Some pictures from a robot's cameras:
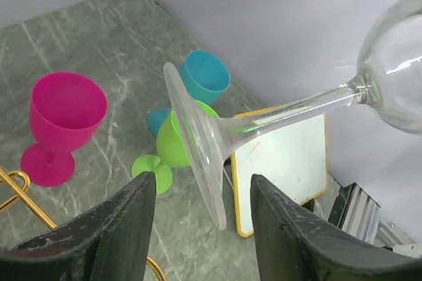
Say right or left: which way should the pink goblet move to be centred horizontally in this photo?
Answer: right
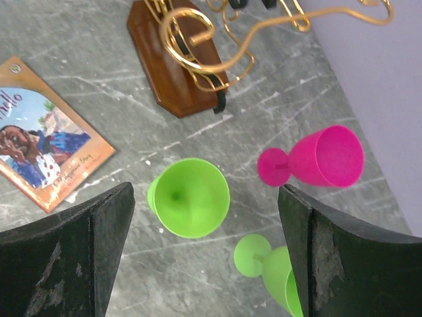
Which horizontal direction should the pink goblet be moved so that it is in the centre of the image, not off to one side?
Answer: left
